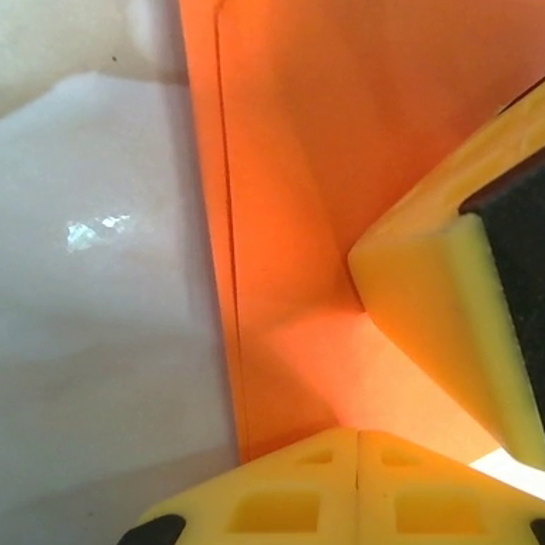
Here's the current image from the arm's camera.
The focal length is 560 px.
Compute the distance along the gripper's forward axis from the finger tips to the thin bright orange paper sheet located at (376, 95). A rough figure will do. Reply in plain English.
To be level with the thin bright orange paper sheet located at (376, 95), the gripper must still advance 3cm.

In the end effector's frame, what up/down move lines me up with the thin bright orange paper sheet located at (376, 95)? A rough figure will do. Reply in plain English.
In the gripper's own frame, the vertical correction needed to align with the thin bright orange paper sheet located at (376, 95) is 5cm up.

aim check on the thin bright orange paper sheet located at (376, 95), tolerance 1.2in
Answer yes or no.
No

